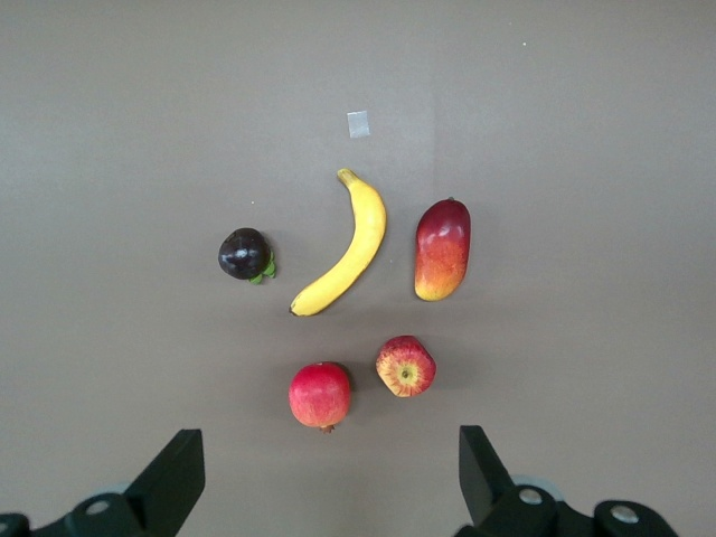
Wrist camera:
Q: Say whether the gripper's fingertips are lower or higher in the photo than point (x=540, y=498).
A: The gripper's fingertips are higher in the photo.
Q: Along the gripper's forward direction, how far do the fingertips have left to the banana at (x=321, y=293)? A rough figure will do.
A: 36 centimeters more.
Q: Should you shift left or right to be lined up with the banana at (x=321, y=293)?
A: Pretty sure it's left.
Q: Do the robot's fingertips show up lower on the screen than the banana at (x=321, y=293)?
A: Yes.
